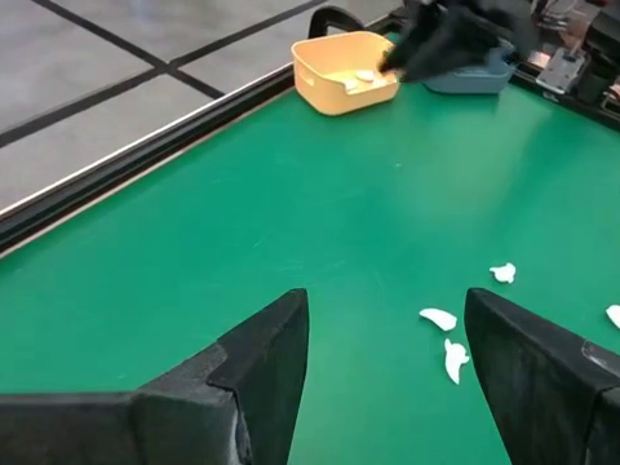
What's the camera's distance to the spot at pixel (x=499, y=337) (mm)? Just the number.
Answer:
82
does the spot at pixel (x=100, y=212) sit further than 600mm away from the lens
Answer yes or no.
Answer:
No
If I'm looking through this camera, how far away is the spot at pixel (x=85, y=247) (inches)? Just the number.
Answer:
15.5
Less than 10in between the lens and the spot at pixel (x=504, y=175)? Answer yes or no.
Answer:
No
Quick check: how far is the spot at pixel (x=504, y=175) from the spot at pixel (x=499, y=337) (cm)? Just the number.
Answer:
51.2
